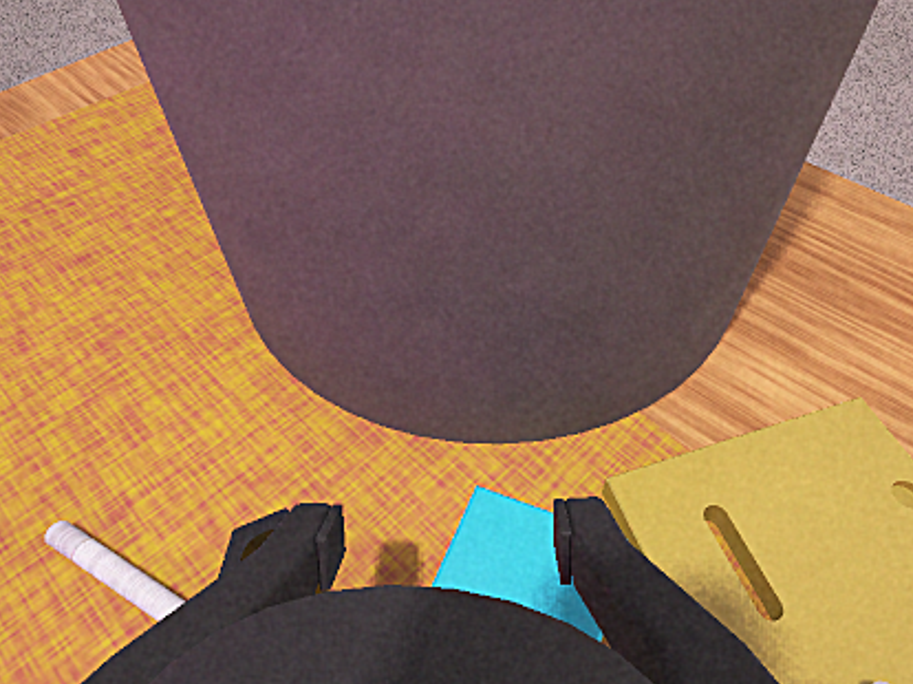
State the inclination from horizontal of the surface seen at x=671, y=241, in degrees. 89
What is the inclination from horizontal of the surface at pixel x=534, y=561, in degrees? 0
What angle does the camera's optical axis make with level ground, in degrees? 50
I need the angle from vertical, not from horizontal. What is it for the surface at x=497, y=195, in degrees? 1
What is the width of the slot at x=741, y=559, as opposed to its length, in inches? 0.3
